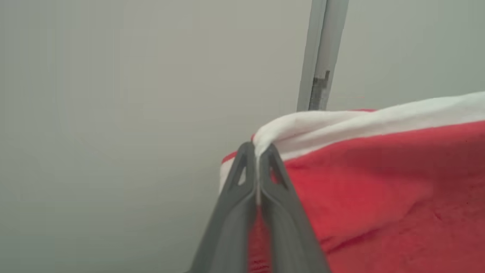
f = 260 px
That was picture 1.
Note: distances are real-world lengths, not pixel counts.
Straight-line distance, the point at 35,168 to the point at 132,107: 15cm.
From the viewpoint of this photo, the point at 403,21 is 48cm away.
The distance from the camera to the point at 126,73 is 36cm.
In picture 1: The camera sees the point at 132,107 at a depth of 38cm.
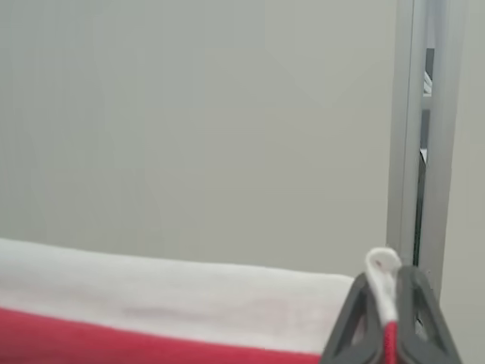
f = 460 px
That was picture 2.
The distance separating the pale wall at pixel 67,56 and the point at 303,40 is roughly 35cm.
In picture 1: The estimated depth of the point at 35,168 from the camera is 37cm.
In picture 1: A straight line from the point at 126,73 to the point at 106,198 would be 20cm long.
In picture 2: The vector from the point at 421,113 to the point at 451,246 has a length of 17cm.
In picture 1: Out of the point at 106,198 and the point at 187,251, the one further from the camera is the point at 187,251.
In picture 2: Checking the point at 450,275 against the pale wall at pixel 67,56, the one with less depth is the point at 450,275.
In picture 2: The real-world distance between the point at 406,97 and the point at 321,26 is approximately 14cm.
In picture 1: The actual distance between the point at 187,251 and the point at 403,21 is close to 63cm.
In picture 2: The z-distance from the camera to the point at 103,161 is 76cm.
